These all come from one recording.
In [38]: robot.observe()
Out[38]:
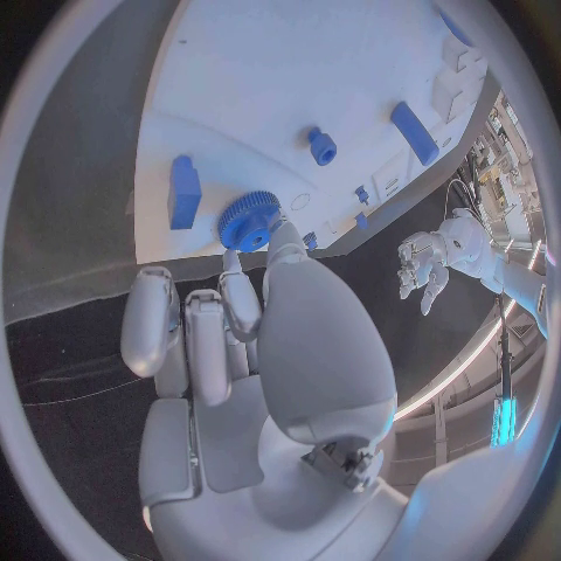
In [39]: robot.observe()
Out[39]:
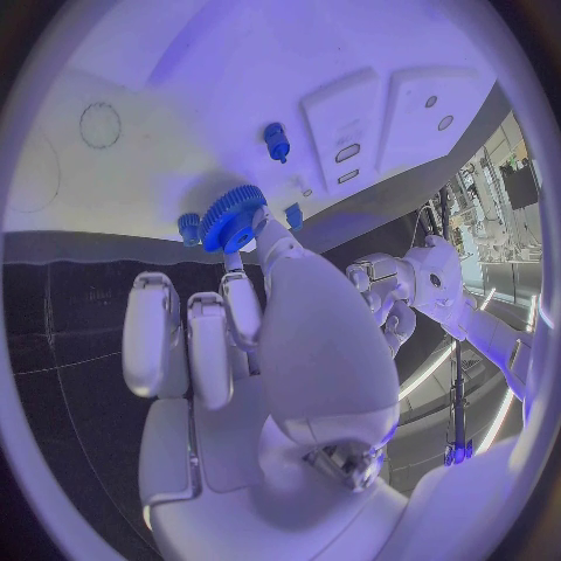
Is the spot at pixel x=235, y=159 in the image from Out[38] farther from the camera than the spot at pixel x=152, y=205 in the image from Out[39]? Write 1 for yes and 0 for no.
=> 0
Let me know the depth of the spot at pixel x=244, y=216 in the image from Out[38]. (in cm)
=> Approximately 10.7 centimeters
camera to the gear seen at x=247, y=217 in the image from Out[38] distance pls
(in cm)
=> Approximately 10.9 centimeters
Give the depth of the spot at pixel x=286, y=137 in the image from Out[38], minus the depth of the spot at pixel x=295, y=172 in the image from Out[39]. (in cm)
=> -6.6 centimeters
